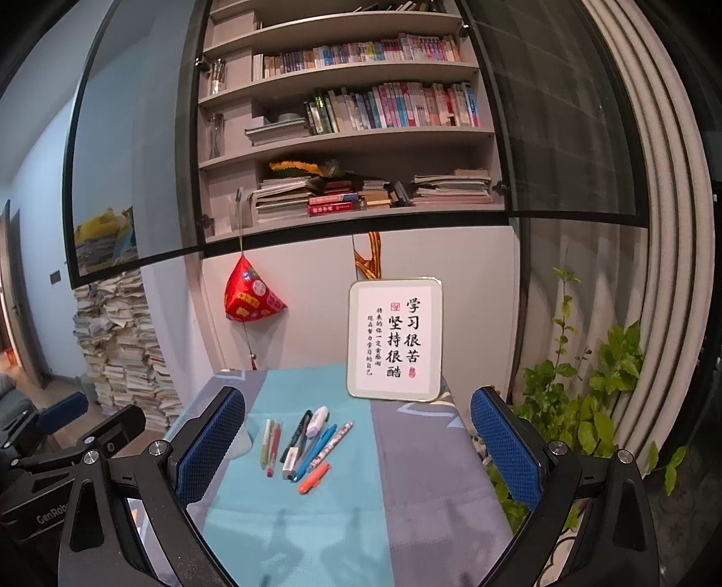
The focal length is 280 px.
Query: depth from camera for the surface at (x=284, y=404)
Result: Roughly 552 millimetres.
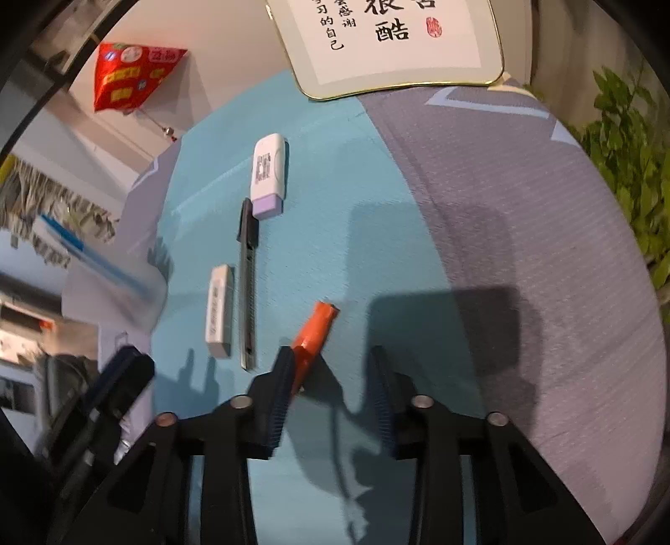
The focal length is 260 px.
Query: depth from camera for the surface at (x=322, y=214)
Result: Roughly 164 millimetres.
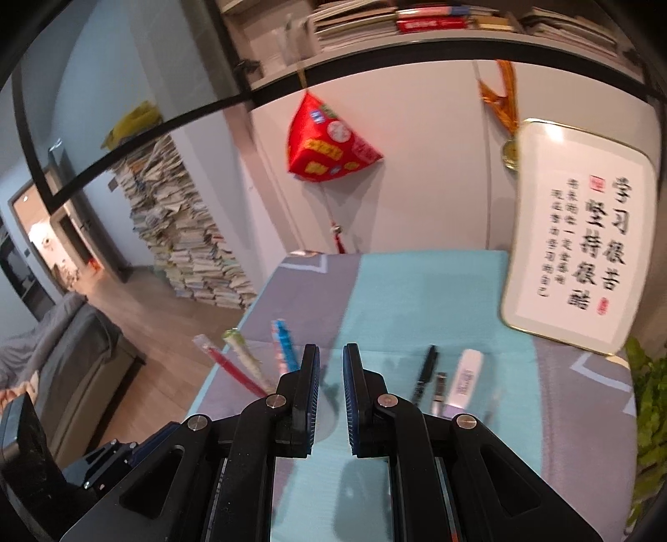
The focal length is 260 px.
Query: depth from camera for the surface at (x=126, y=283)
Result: Roughly 2295 millimetres.
